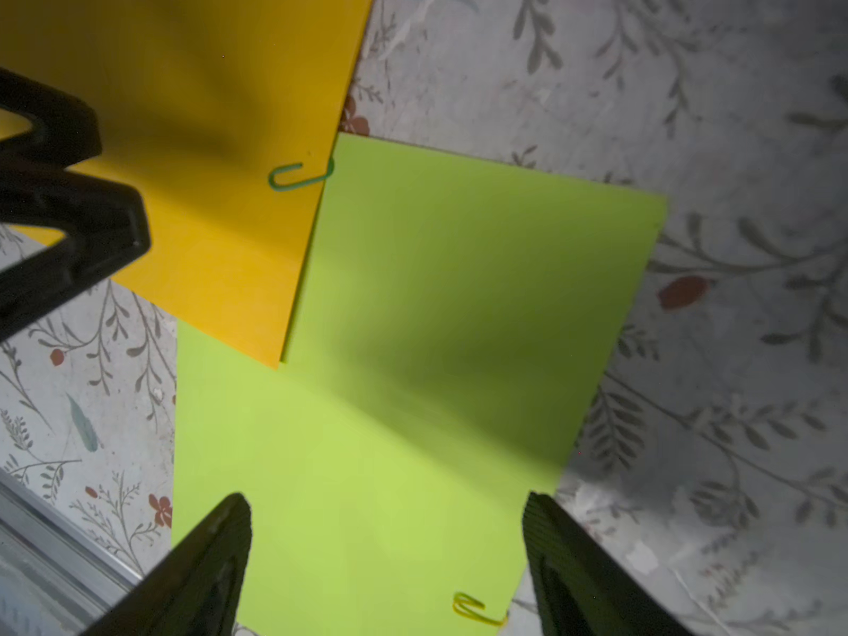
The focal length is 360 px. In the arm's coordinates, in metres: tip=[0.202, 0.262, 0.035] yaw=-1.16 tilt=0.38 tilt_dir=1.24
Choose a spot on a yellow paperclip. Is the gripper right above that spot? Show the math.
Yellow paperclip: at (466, 601)
Where the gripper would land: (419, 449)
Gap right in the image ≈ 0.018 m
Gap up in the image ≈ -0.057 m
Image right, in the arm's axes = (cos(yaw), sin(yaw)) = (cos(-1.16), sin(-1.16)) = (0.399, -0.917)
Image up, in the arm's axes = (-sin(yaw), cos(yaw)) = (0.917, 0.399)
Move = gap right × image right + gap up × image up = 0.018 × (0.399, -0.917) + (-0.057) × (0.917, 0.399) = (-0.045, -0.039) m
New position = tip + move = (0.202, 0.262) + (-0.045, -0.039) = (0.157, 0.223) m
Length of the move = √((-0.045)² + (-0.039)²) = 0.060 m
Lined up (within 0.02 m)? 0.060 ≥ 0.02, so no
